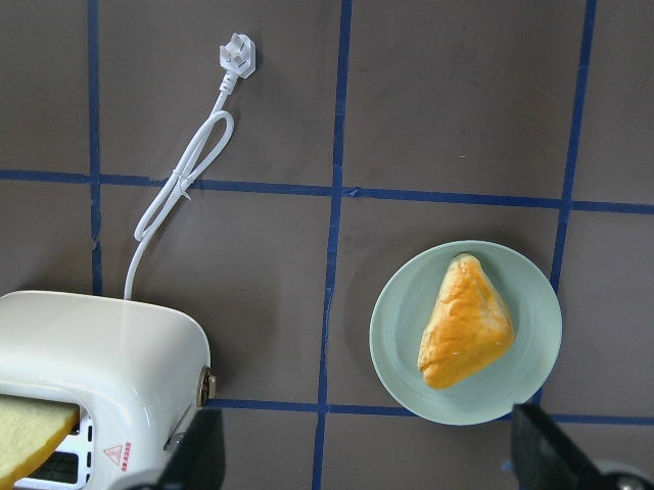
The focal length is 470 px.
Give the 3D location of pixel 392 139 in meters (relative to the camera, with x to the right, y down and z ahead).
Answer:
(0.060, -0.103, 0.475)

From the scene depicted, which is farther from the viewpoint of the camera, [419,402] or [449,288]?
[419,402]

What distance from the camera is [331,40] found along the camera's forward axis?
0.457 m

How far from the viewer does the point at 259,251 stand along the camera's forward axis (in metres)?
0.494

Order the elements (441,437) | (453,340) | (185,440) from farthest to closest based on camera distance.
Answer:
(441,437)
(453,340)
(185,440)

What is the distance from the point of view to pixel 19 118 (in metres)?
0.467

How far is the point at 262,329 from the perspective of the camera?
0.508 metres

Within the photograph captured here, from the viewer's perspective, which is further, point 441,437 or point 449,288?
point 441,437

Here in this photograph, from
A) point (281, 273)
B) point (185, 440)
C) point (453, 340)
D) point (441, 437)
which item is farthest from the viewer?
point (441, 437)

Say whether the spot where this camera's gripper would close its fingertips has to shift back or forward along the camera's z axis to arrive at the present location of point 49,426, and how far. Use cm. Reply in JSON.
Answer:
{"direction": "forward", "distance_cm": 17.8}

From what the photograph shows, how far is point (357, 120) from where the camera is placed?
0.471 meters

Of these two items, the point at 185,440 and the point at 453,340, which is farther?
the point at 453,340

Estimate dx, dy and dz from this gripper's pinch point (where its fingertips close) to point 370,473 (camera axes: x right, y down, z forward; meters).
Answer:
(0.032, 0.205, 0.379)

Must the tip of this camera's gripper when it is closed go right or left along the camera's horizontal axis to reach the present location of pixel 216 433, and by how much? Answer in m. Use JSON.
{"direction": "left", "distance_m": 0.044}

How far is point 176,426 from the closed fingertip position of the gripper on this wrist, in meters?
0.291

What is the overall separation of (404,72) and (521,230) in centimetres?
20.2

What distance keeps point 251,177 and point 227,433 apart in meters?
0.287

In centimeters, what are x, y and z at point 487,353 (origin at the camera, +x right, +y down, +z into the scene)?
(15.4, 11.2, 47.0)

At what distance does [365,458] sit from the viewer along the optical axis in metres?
0.536

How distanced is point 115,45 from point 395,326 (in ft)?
1.299

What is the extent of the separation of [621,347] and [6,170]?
0.676m

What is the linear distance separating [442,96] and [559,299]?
24.9 cm

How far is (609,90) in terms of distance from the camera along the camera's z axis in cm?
46.8

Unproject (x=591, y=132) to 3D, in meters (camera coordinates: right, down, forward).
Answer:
(0.261, -0.111, 0.475)

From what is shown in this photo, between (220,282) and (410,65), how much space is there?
293 millimetres

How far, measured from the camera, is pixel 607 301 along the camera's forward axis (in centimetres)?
50.7

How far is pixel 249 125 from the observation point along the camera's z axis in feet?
1.544
